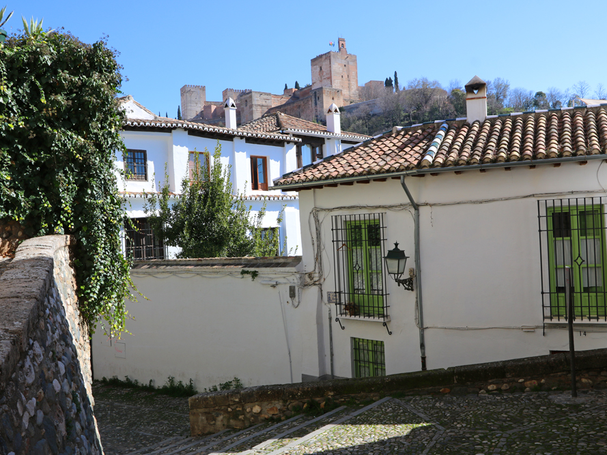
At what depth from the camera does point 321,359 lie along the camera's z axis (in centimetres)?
950

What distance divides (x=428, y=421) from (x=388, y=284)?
3457 mm

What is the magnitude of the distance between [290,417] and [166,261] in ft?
18.8

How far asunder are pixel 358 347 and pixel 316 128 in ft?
52.4

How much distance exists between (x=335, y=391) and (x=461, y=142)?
447cm

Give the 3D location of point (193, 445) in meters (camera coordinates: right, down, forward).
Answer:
(-1.48, 2.93, 7.08)

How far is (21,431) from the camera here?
2.69 meters

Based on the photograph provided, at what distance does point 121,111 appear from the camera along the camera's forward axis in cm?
776

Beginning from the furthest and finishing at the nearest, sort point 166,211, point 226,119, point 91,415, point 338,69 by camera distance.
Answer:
point 338,69 → point 226,119 → point 166,211 → point 91,415

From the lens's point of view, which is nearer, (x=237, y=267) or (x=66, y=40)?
(x=66, y=40)

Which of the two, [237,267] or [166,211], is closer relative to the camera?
[237,267]

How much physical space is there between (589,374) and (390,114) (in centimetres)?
4271

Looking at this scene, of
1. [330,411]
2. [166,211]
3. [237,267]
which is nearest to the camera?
[330,411]

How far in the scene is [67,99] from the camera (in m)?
7.02

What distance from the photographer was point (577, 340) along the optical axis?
24.9 feet

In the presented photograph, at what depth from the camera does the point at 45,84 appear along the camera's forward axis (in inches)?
270

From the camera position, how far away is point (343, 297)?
30.6 ft

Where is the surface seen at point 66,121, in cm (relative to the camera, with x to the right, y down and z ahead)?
(-316, -141, 701)

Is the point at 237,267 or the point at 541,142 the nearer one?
the point at 541,142

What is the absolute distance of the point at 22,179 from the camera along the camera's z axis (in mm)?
6669

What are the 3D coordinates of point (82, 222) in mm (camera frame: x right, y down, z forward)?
(-2988, -65, 7127)

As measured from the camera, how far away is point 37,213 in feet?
22.3

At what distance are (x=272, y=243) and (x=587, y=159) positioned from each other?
951 centimetres
